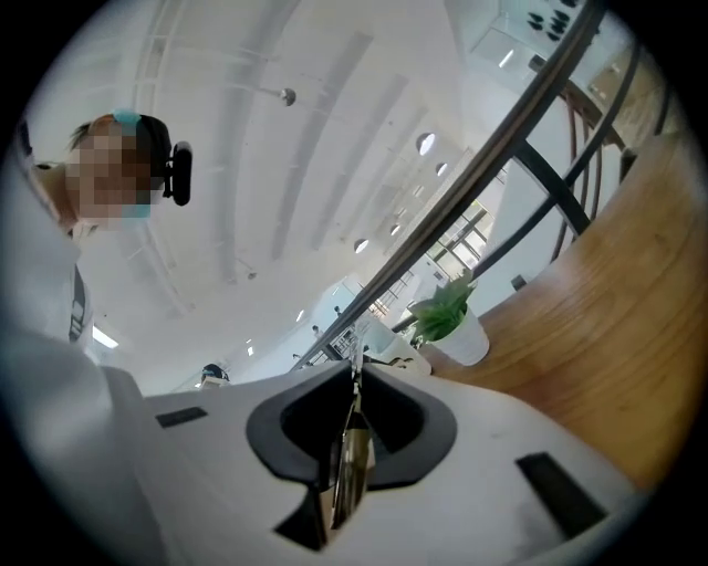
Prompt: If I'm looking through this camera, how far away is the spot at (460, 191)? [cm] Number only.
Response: 39.5

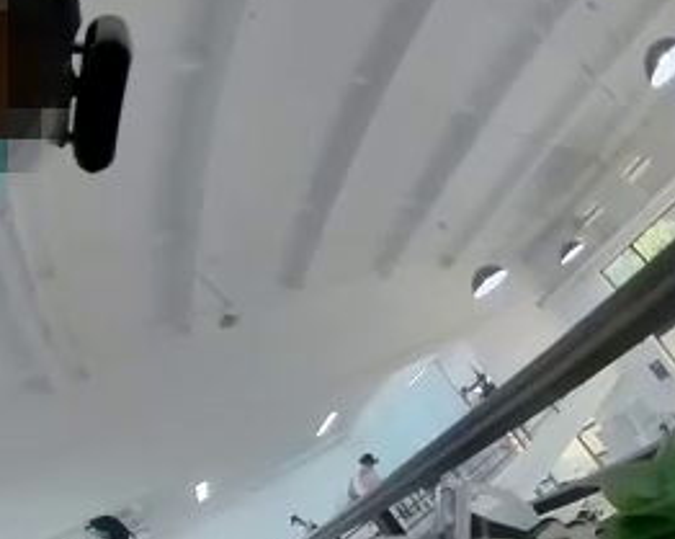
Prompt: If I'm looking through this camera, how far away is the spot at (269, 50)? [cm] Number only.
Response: 288.5

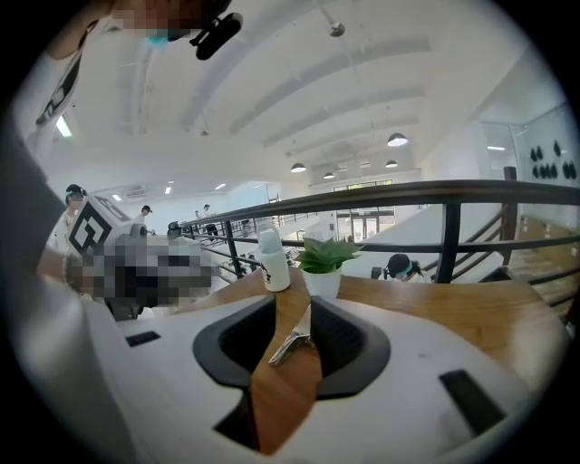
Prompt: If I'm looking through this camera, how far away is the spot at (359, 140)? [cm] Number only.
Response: 438.9

